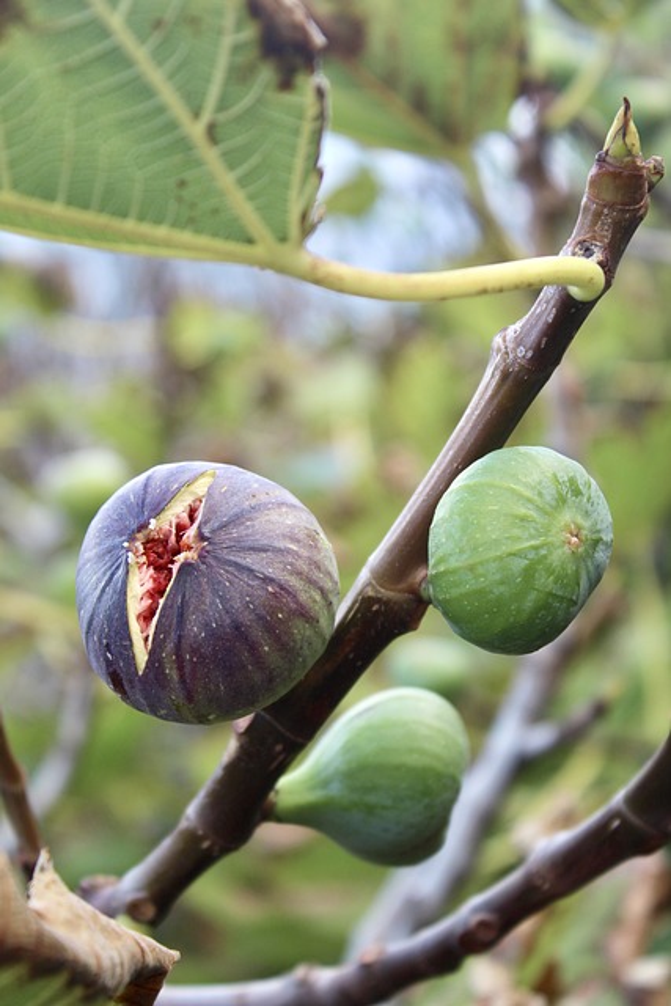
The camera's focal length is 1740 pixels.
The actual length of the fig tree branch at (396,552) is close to 6.8 in.
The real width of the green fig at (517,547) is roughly 1.5 in.
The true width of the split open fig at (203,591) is 1.9 in.
